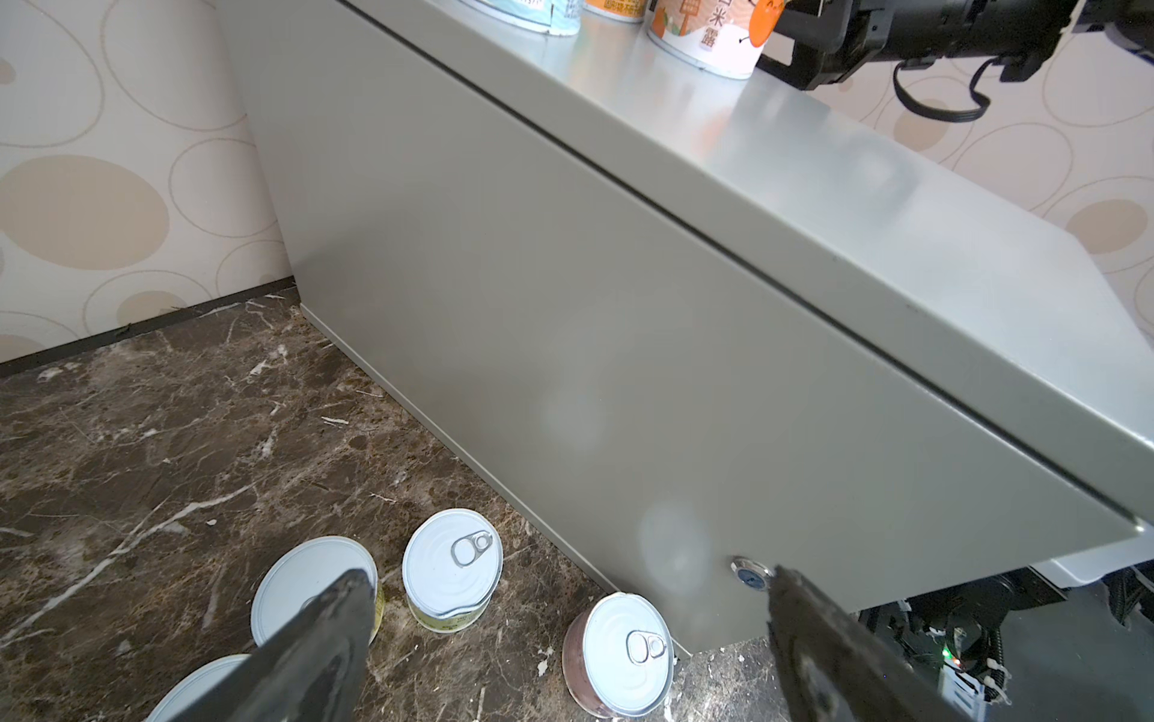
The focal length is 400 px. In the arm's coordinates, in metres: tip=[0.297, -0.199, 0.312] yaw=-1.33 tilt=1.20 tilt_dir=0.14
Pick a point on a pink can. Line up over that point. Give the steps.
Pink can: at (619, 645)
Where the gripper would land: (471, 697)
Error right in the image ≈ 0.103 m
Error up in the image ≈ 0.027 m
Image right, in the arm's axes = (cos(yaw), sin(yaw)) = (cos(-1.33), sin(-1.33)) = (0.238, -0.971)
Image up, in the arm's axes = (-sin(yaw), cos(yaw)) = (0.971, 0.238)
Move = error right * image right + error up * image up = 0.103 * (0.238, -0.971) + 0.027 * (0.971, 0.238) = (0.051, -0.094) m
Goal = tip + move = (0.297, -0.199) + (0.051, -0.094) = (0.348, -0.293) m
Length of the move = sqrt(0.051^2 + (-0.094)^2) = 0.107 m
Lined up before the move (within 0.02 m)? 0.107 >= 0.02, so no
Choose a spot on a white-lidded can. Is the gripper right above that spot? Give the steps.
White-lidded can: at (454, 558)
Where the gripper would land: (471, 697)
Error right in the image ≈ -0.030 m
Error up in the image ≈ 0.076 m
Image right, in the arm's axes = (cos(yaw), sin(yaw)) = (cos(-1.33), sin(-1.33)) = (0.238, -0.971)
Image up, in the arm's axes = (-sin(yaw), cos(yaw)) = (0.971, 0.238)
Move = error right * image right + error up * image up = -0.030 * (0.238, -0.971) + 0.076 * (0.971, 0.238) = (0.067, 0.047) m
Goal = tip + move = (0.297, -0.199) + (0.067, 0.047) = (0.364, -0.152) m
Length of the move = sqrt(0.067^2 + 0.047^2) = 0.082 m
Lined up (within 0.02 m)? 0.082 >= 0.02, so no
